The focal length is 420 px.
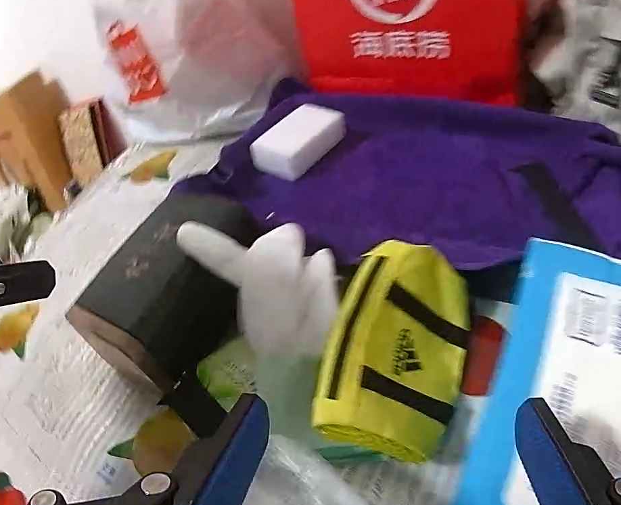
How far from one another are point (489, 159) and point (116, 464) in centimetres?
37.3

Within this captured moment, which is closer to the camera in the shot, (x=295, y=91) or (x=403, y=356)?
(x=403, y=356)

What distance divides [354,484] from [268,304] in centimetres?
10.0

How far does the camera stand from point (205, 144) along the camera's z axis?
480 mm

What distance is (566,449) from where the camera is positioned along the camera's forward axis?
71 mm

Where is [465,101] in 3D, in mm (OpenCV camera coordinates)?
(143, -149, 365)

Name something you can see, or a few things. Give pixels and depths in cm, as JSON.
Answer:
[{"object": "blue tissue pack", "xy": [580, 402], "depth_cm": 12.7}, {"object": "white glove", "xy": [282, 287], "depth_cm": 21.4}, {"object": "yellow pouch", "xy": [394, 355], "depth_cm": 19.1}]

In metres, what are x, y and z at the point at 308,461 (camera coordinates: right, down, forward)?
(-0.003, 0.085, 0.157)

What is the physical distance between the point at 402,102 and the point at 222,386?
0.315 m

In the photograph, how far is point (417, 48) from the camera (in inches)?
14.11

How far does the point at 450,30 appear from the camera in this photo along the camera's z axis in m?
0.330

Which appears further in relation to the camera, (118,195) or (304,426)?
(118,195)

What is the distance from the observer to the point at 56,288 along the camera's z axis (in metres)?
0.360

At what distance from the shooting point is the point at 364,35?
37.3 centimetres

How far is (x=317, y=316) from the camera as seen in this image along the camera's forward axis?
20.3cm

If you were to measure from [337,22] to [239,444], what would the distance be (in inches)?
15.87

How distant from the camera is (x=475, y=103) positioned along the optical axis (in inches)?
14.23

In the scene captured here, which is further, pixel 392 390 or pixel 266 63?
pixel 266 63
